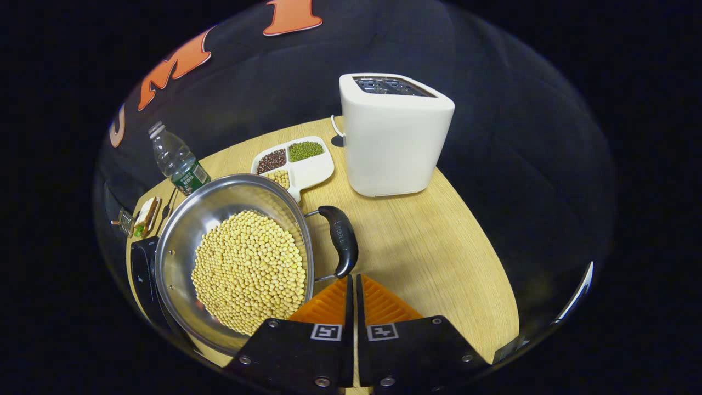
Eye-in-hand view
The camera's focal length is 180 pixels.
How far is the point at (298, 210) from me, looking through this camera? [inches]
6.3 in

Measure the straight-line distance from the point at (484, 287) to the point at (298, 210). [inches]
9.8 in

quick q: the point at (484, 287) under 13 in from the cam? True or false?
true

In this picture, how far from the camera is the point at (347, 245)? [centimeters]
14.6 cm

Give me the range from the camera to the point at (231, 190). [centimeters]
21.6 cm

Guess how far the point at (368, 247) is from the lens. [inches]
8.1 in

